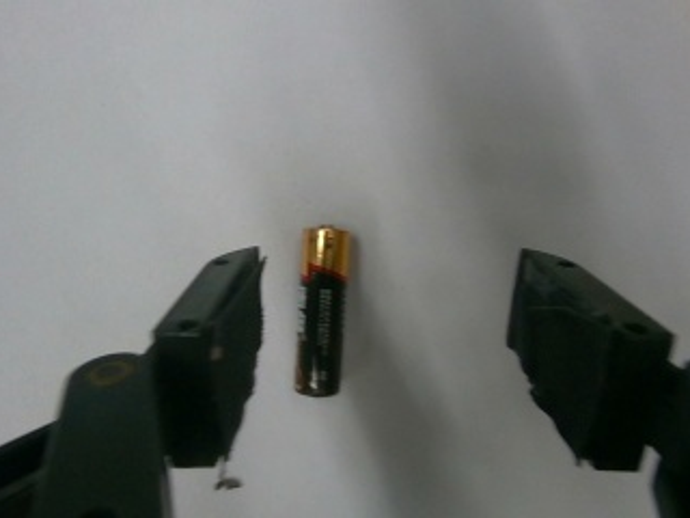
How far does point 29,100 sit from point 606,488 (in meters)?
0.23

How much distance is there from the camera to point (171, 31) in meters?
0.15

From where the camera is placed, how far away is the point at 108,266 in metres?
0.15

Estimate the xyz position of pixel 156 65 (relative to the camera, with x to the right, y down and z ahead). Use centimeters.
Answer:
(-6.0, -6.1, 14.7)

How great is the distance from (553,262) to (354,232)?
0.07 m

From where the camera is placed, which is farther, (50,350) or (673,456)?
(50,350)

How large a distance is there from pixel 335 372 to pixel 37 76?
13.1cm

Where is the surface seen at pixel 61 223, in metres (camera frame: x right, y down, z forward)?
(-0.089, -0.011, 0.146)

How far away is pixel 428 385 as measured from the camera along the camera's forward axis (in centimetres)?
15.3

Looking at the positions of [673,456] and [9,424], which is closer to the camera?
[673,456]

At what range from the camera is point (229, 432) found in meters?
0.07

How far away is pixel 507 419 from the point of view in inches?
6.11

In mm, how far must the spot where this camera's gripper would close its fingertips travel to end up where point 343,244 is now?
30

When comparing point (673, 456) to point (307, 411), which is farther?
point (307, 411)

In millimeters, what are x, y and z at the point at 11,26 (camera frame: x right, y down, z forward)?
(-104, -73, 144)

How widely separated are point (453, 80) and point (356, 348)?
3.63 inches

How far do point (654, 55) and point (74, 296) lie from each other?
0.20m

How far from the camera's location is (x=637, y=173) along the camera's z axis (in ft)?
0.51

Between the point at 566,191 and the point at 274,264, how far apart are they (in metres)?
0.10

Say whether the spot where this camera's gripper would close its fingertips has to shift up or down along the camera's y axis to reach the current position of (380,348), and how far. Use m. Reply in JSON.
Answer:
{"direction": "down", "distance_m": 0.023}

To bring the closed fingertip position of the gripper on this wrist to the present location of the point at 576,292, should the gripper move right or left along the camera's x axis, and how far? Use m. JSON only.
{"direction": "right", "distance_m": 0.032}

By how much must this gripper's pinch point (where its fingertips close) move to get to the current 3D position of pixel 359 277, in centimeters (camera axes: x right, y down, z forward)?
(-0.3, -0.1, 3.9)

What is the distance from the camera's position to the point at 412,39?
15.1 cm

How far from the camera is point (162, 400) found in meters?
0.07

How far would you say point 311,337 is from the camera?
13.8cm
